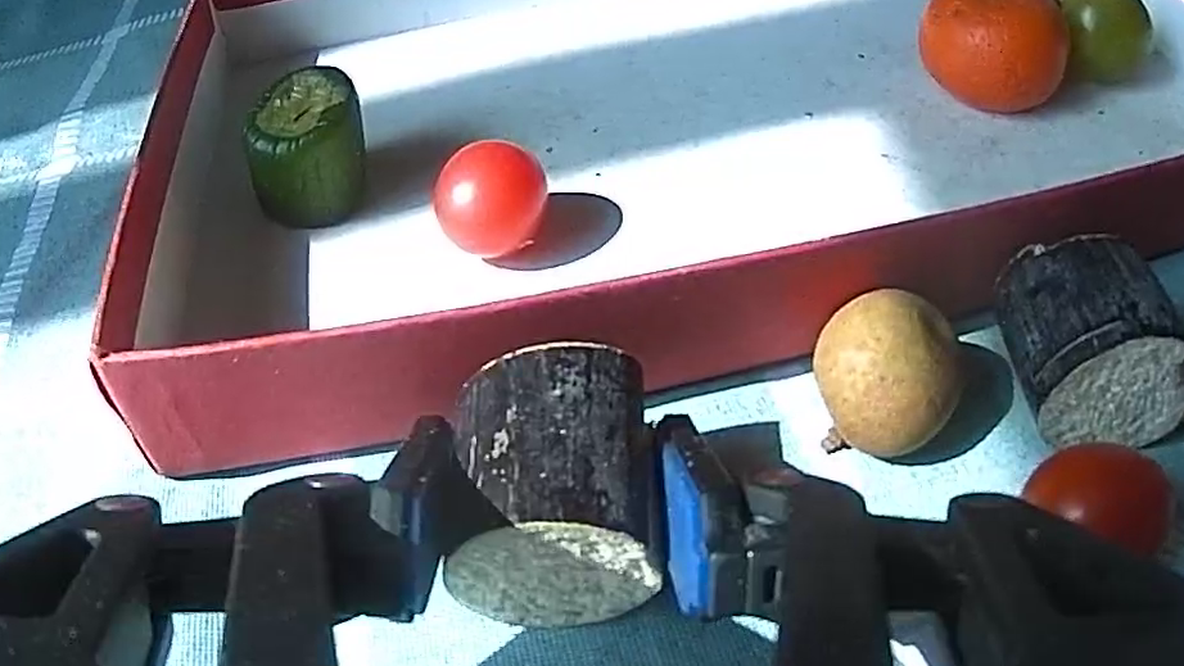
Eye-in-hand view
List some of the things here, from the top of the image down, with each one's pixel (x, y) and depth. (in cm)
1. green cucumber piece: [303, 136]; 22.6 cm
2. red cherry tomato: [489, 198]; 21.0 cm
3. red cherry tomato: [1120, 494]; 13.0 cm

